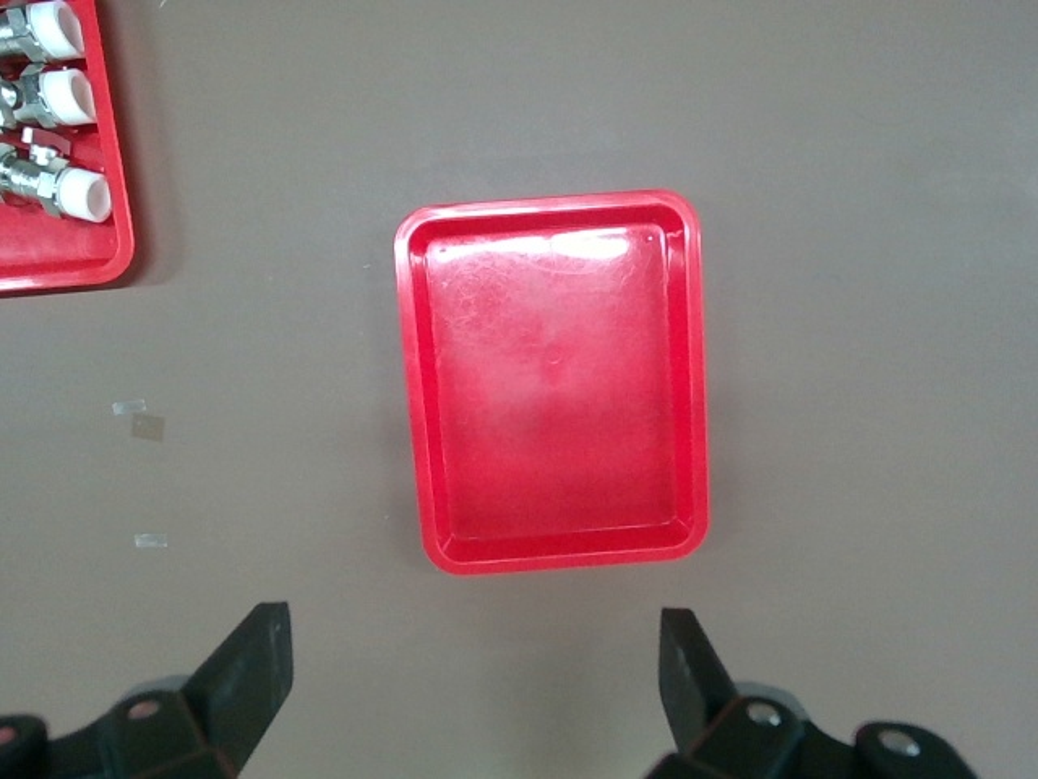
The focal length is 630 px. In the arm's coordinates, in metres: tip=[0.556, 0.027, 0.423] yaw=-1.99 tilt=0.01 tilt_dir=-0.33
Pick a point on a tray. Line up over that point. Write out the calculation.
Tray: at (553, 309)
Where the gripper would land: (507, 406)
Offset right in the picture: about 0.043 m
Offset up in the picture: about 0.089 m
Picture right, in the arm's axes = (cos(yaw), sin(yaw)) = (cos(-1.99), sin(-1.99)) = (-0.407, -0.913)
Picture up, in the arm's axes = (-sin(yaw), cos(yaw)) = (0.913, -0.407)
Move = offset right * picture right + offset up * picture up = 0.043 * (-0.407, -0.913) + 0.089 * (0.913, -0.407) = (0.064, -0.075) m
Target = tip + move = (0.556, 0.027) + (0.064, -0.075) = (0.620, -0.048) m
Distance to move = sqrt(0.064^2 + (-0.075)^2) = 0.099 m
Already lined up (within 0.02 m)? 0.099 >= 0.02, so no
